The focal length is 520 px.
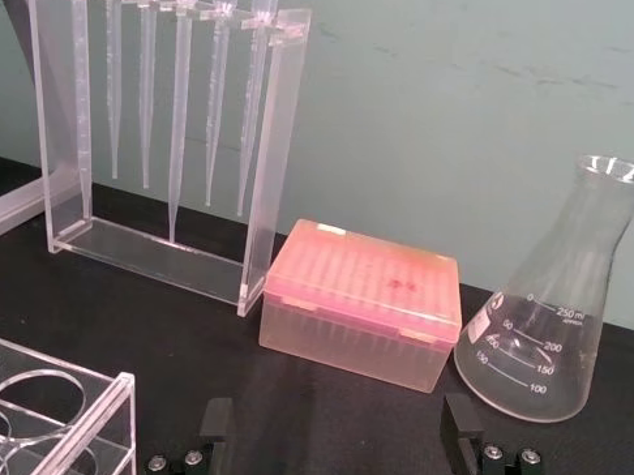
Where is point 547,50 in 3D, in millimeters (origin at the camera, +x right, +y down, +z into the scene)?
(274, -223, 624)

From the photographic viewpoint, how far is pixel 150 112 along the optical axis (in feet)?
1.056

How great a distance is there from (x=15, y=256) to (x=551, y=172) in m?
0.638

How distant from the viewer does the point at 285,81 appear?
270mm

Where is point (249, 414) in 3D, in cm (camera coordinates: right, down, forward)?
(-3.6, 9.5, 27.1)

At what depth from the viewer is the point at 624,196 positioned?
26.1cm

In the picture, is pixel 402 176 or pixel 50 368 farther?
pixel 402 176

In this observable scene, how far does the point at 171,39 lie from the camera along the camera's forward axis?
713 mm

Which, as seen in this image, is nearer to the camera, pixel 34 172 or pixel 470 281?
pixel 34 172

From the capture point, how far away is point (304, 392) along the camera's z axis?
0.956ft

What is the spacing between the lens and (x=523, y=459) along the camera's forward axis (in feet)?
0.435

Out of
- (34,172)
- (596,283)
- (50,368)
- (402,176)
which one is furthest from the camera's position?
(402,176)

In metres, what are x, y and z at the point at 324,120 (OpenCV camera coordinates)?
(0.009, -0.160, 0.710)

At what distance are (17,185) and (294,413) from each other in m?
0.329

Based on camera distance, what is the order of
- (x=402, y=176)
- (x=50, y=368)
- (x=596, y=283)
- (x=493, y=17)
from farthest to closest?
(x=402, y=176), (x=493, y=17), (x=596, y=283), (x=50, y=368)

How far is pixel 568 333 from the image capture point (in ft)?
0.947

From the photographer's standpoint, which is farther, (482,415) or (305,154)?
(305,154)

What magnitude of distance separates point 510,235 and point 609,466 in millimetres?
495

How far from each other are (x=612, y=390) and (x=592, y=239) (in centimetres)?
13.8

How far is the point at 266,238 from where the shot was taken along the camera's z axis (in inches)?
13.20

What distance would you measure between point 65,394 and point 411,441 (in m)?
0.184

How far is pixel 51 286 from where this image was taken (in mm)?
327

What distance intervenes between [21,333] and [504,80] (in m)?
0.597
